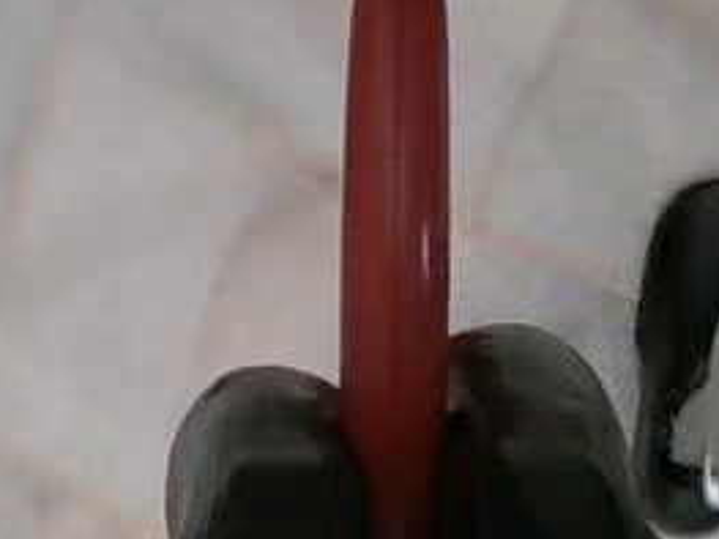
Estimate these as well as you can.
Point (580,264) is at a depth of 60.4 cm.
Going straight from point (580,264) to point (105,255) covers 27.2 cm.
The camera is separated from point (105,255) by 64.1 cm.
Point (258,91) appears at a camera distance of 62.3 cm.
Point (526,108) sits 60.5 cm from the camera.
